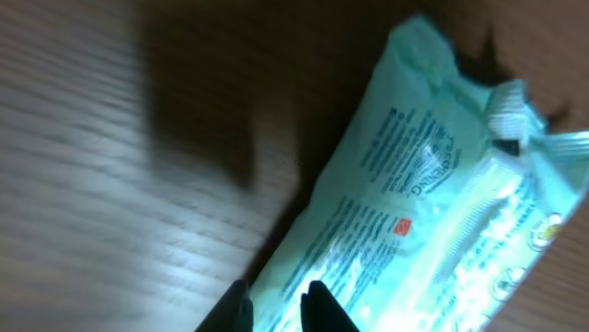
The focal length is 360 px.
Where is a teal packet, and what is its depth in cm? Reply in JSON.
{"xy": [450, 189], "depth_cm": 10.1}
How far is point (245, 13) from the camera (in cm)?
10.1
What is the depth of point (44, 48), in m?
0.10
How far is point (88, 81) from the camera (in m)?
0.10
